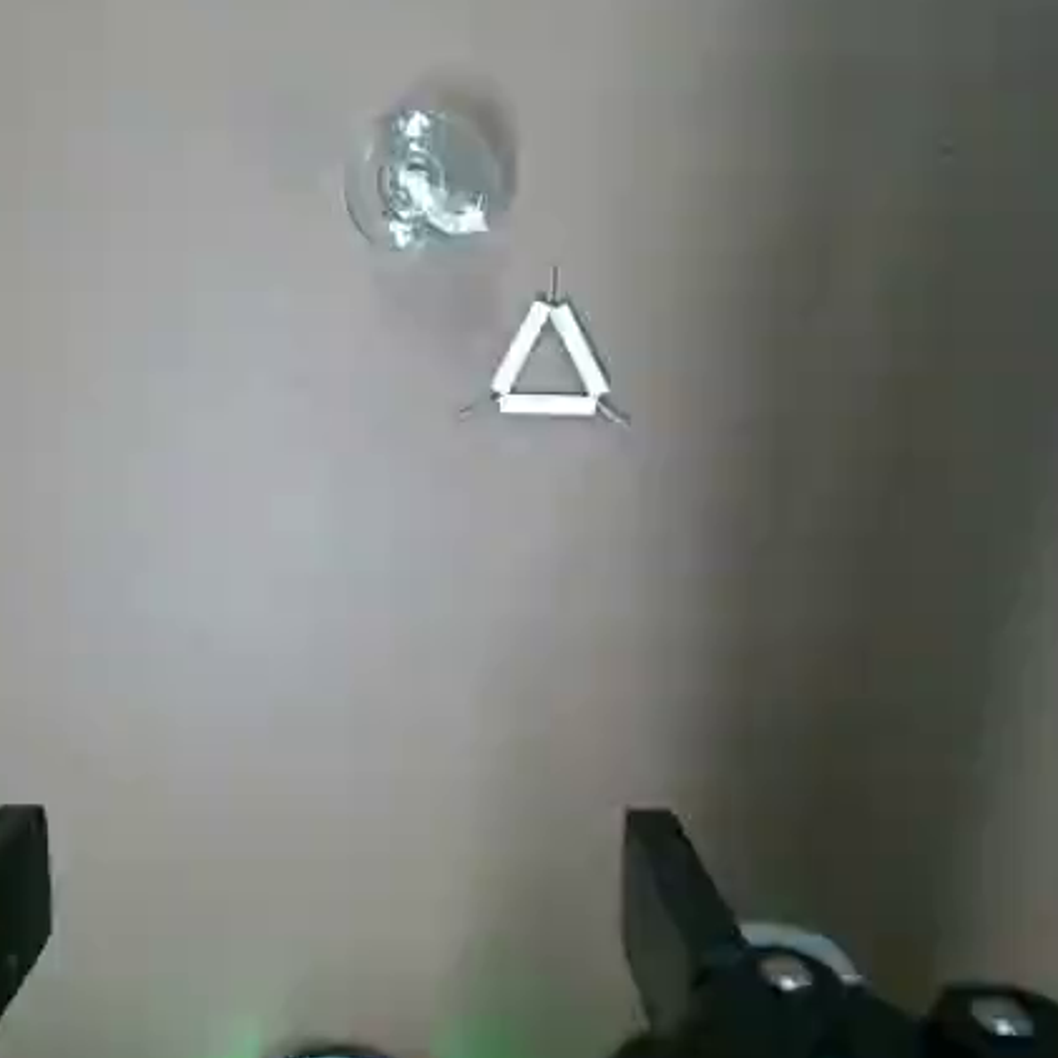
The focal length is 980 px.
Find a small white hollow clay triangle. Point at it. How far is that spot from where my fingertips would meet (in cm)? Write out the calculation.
Where the fingertips would meet: at (342, 823), depth ≈ 15.6 cm
Small white hollow clay triangle: at (549, 310), depth ≈ 55.7 cm
Ahead = object depth - fingertip depth = 55.7 - 15.6 = 40.1 cm
Right of the fingertips ≈ 9.7 cm
Down from the fingertips ≈ -16.3 cm
Straight-line distance = sqrt(ahead^2 + right^2 + down^2) = sqrt(40.1^2 + 9.7^2 + (-16.3)^2) = 44.4 cm
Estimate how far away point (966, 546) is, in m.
0.568
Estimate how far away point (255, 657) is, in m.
0.631
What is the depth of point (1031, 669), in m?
0.583
